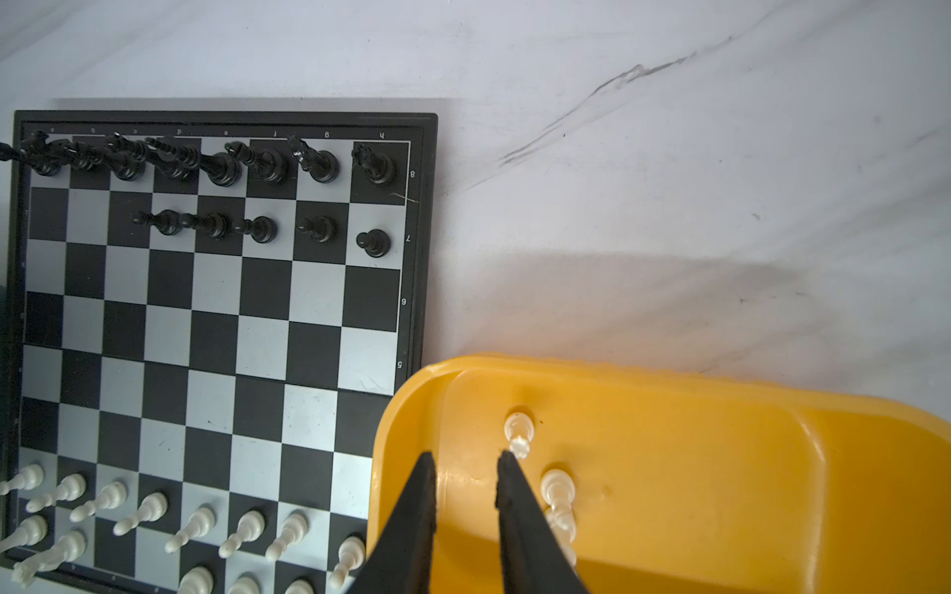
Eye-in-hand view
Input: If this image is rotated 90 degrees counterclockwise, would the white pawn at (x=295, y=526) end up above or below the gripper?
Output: Below.
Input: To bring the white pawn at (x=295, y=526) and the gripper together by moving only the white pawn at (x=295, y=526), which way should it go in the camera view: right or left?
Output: Right.
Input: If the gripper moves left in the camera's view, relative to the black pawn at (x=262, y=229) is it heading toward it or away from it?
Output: Toward it.
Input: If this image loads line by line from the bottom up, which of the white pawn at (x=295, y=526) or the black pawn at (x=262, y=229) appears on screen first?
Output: The white pawn.
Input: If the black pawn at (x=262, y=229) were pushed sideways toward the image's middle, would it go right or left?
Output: Right.
